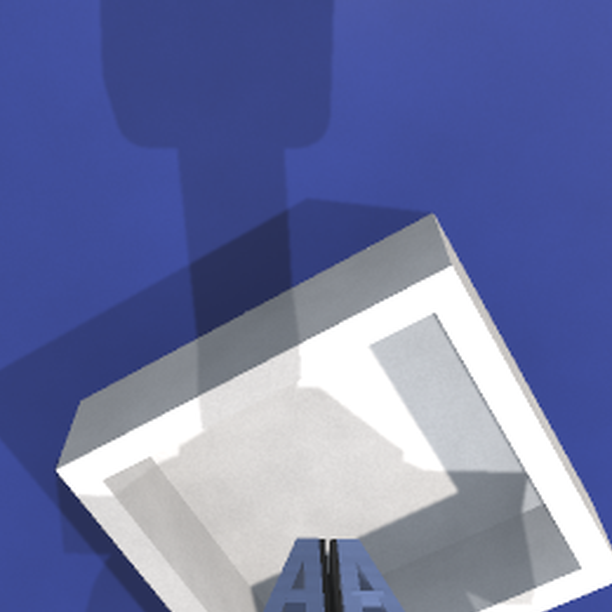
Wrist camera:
Q1. The surface at (276, 504) — depth, in millimeters? Tell me briefly.
A1. Close to 267 mm.

Q2. I'd like to know the distance between the tray at (344, 457) and the surface at (255, 516). (Unit: millimeters) Answer in a sentence.
A2. They're about 30 mm apart.

Q3. Find the distance between the tray at (344, 457) and the camera. (Unit: millimeters) Answer in a sentence.
A3. It's 261 mm away.

Q4. Given the surface at (551, 140) and the surface at (255, 516), return the one farther from the camera. Answer in a sentence.
A4. The surface at (255, 516) is deeper.

Q5. Quick one: the surface at (43, 566) nearer the lens than the surface at (116, 415)?
A5. Nope

